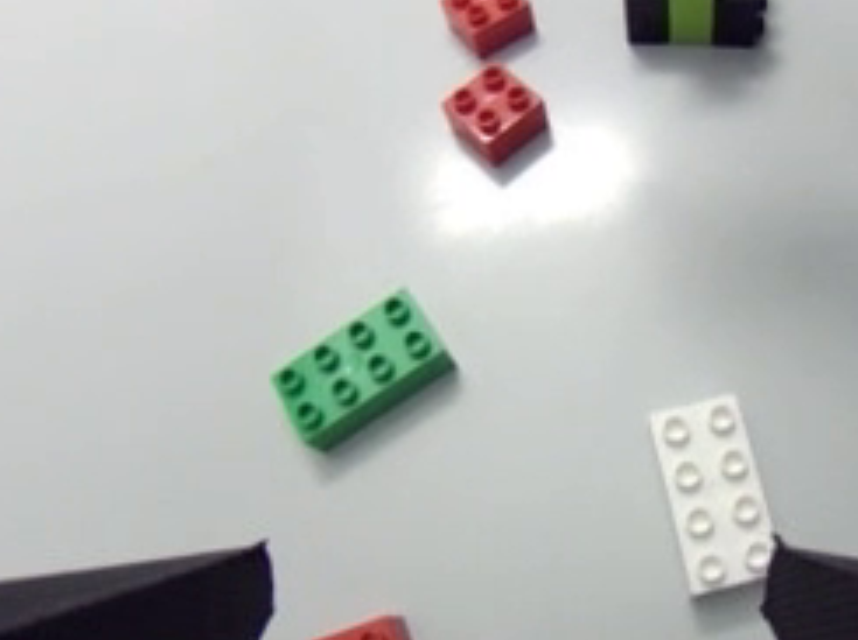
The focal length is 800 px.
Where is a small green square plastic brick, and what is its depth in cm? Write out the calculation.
Location: (383, 354)
Edges: (287, 419), (428, 327)
Size in pixels = √((428 - 287)² + (419 - 327)²) = 168 px
True size ≈ 6.2 cm
Distance from the camera = focal length × true size / size in pixels = 800 × 6.2 / 168 = 29.5 cm
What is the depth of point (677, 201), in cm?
31.0
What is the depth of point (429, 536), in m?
0.284
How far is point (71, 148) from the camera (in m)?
0.381
